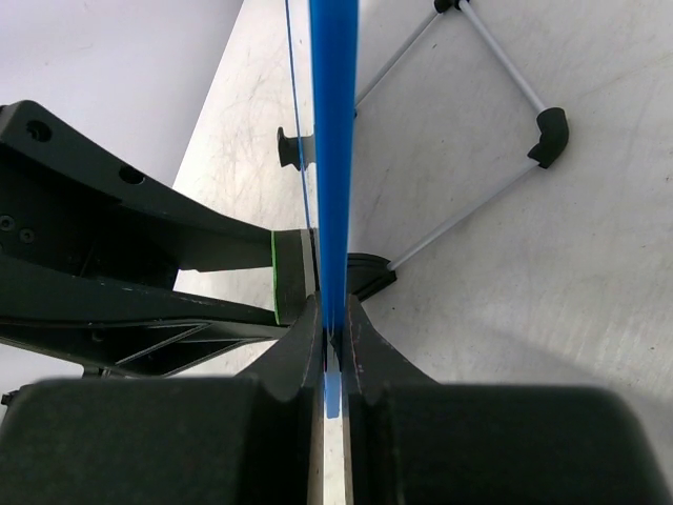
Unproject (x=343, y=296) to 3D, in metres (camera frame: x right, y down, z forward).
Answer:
(0.001, 0.010, 0.105)

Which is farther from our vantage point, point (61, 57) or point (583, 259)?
point (61, 57)

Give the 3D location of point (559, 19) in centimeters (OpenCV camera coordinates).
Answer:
(10.5, -11.3, 19.3)

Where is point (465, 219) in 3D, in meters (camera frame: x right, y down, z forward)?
(0.063, -0.019, 0.204)

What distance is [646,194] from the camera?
0.471 ft

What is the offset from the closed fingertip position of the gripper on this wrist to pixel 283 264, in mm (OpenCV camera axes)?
(-21, -15, 20)

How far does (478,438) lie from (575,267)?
0.15 m

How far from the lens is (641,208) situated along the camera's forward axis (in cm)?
14.3

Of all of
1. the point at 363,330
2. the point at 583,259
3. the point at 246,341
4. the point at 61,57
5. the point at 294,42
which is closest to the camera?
the point at 363,330

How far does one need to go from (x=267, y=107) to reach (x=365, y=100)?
20.0cm

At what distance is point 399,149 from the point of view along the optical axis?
0.855ft

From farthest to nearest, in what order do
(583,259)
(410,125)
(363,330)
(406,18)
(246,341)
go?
1. (406,18)
2. (410,125)
3. (246,341)
4. (583,259)
5. (363,330)

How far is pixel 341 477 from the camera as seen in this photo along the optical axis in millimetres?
221

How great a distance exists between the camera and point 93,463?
30mm

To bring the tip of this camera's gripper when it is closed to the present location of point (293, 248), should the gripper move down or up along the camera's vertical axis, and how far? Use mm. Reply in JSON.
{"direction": "up", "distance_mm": 22}

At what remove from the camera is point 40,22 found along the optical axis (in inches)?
24.97

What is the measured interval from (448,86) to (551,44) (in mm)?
60

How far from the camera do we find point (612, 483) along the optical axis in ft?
0.10

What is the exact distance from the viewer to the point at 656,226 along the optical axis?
0.14 meters

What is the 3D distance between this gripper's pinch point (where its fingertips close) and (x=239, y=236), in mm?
58

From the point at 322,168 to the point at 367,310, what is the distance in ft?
0.58

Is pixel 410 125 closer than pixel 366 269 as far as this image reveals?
No

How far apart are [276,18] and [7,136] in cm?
50.5

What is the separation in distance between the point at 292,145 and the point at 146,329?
0.20 m

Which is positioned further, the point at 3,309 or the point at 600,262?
the point at 600,262

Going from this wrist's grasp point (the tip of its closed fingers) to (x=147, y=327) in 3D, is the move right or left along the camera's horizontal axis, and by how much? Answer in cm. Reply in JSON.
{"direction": "left", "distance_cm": 7.5}

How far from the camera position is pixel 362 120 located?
303mm
